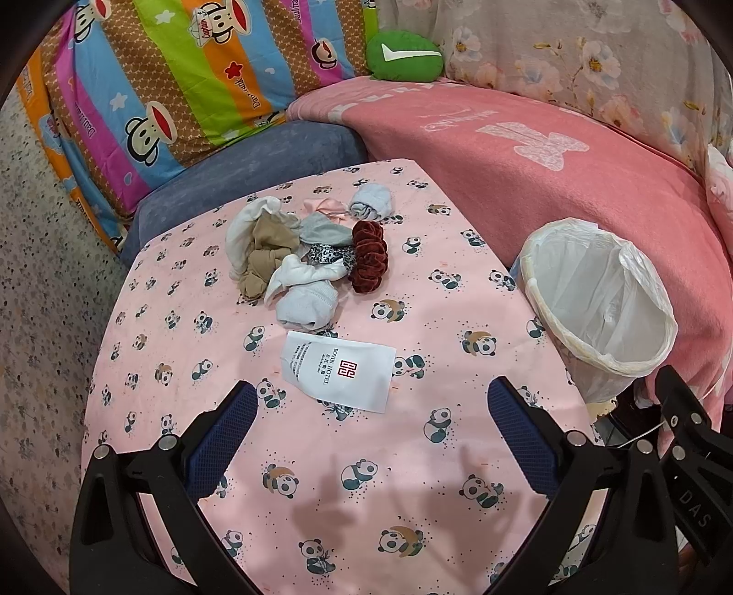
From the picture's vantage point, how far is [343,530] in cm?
17.1

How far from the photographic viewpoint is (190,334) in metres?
0.314

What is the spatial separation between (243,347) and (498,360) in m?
0.270

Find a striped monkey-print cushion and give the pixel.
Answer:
[183,78]

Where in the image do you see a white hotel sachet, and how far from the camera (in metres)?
(339,369), 0.251 metres

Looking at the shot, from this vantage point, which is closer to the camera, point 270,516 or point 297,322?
point 270,516

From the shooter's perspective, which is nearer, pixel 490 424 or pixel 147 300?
pixel 490 424

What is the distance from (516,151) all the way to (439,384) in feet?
1.484

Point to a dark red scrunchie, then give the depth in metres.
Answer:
(369, 260), 0.285 metres

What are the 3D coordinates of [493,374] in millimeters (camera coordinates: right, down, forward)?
(112, 69, 240)

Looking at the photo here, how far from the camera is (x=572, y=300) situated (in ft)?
1.378

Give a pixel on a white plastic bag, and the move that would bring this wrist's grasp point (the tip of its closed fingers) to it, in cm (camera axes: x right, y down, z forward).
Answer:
[596, 302], offset (38.6, -3.0, 24.5)

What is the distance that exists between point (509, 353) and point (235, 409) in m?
0.243

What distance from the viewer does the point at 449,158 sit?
519mm

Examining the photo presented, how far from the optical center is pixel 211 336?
308mm

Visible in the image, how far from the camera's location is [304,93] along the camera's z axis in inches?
35.33

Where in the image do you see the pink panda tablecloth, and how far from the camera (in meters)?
(330, 480), 0.199 meters

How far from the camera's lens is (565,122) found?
561 mm

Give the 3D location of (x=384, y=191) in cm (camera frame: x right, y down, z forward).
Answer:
(1.7, -15.7, 38.5)

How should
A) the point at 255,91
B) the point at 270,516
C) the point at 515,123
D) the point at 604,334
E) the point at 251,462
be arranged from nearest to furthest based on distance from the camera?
1. the point at 270,516
2. the point at 251,462
3. the point at 604,334
4. the point at 515,123
5. the point at 255,91

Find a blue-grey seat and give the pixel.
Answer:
(256,174)

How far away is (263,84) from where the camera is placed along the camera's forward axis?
74.9 centimetres

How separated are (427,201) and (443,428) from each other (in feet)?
1.096
